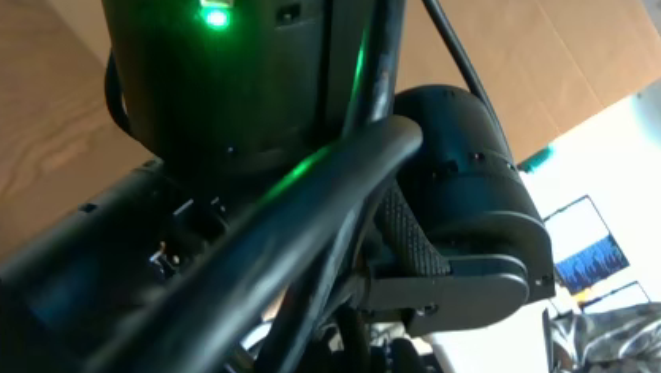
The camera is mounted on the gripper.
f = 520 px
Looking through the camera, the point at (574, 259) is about 2586 millimetres away.
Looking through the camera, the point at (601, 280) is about 2602 millimetres away.
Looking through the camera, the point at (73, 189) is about 742 millimetres away.
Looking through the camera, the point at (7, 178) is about 669 millimetres away.
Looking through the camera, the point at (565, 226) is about 2553 millimetres away.
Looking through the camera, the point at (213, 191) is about 136 millimetres away.
